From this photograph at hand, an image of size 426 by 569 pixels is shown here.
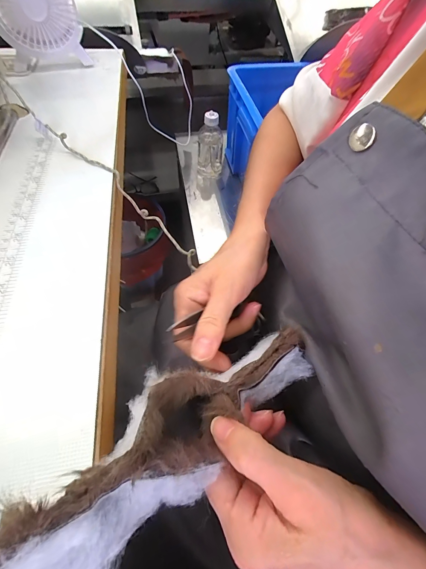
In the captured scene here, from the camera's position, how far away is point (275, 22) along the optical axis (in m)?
0.719

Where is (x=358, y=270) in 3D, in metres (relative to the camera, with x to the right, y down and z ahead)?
(0.074, -0.008, 0.143)

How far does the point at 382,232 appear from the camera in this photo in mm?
144

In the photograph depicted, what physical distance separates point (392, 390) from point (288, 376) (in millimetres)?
76

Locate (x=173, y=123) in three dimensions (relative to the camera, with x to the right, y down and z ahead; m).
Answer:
(-0.210, -0.856, 1.435)

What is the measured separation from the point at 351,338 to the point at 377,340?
0.037 ft

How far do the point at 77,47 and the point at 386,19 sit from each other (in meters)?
0.438

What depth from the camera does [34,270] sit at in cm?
23.3

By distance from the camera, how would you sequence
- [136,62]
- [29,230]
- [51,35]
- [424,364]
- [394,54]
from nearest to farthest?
1. [424,364]
2. [394,54]
3. [29,230]
4. [51,35]
5. [136,62]

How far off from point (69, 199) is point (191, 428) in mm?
236

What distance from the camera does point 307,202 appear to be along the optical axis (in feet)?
0.570

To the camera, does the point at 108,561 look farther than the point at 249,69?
No

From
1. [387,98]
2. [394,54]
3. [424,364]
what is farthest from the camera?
[394,54]

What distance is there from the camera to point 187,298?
0.222m

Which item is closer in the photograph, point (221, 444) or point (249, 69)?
point (221, 444)

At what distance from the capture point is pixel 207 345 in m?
0.198

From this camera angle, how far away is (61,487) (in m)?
0.140

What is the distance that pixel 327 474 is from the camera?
0.509 ft

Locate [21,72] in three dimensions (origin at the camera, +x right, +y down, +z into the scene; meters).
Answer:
(-0.282, -0.313, 0.396)

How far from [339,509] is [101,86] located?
0.577 meters

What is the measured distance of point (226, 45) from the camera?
2042 millimetres

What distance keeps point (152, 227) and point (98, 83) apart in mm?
525

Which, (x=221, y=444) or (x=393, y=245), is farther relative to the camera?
(x=221, y=444)
